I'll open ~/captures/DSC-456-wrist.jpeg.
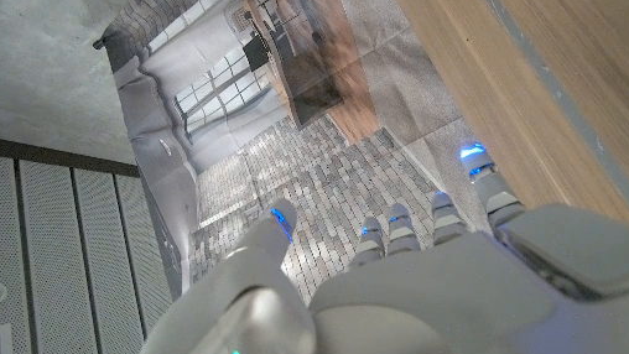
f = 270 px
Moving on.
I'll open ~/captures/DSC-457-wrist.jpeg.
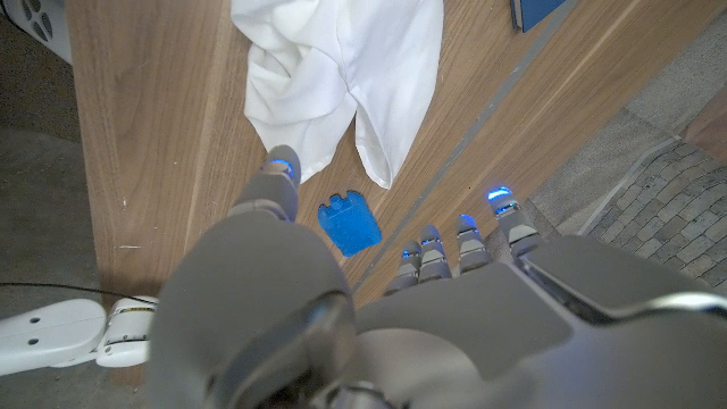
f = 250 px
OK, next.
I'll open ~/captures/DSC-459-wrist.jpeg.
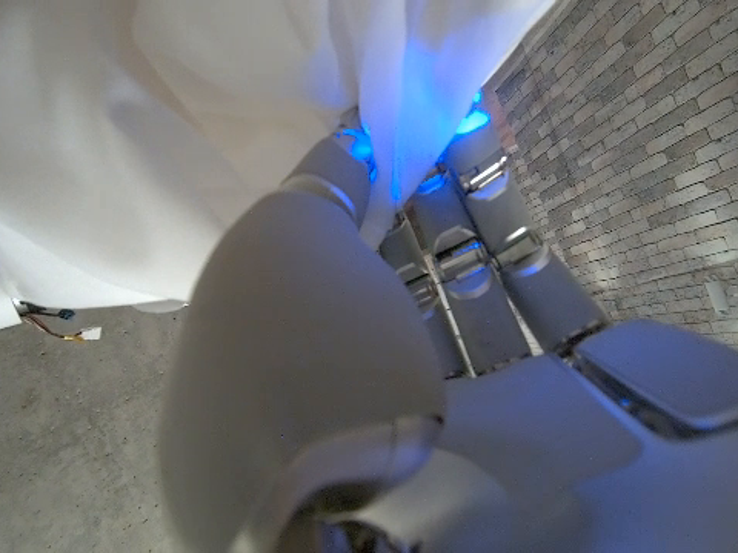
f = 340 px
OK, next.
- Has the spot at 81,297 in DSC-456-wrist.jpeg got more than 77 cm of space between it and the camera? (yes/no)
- Yes
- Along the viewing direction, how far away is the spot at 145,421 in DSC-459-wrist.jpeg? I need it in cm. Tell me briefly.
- I'd estimate 74.6 cm.
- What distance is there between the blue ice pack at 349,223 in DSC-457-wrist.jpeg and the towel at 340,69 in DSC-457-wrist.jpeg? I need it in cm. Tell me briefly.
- Somewhere around 25.4 cm.
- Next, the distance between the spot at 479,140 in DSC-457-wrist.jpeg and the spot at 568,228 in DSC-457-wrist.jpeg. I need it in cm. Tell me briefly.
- Somewhere around 28.1 cm.
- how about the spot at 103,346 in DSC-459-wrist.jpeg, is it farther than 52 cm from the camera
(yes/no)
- Yes
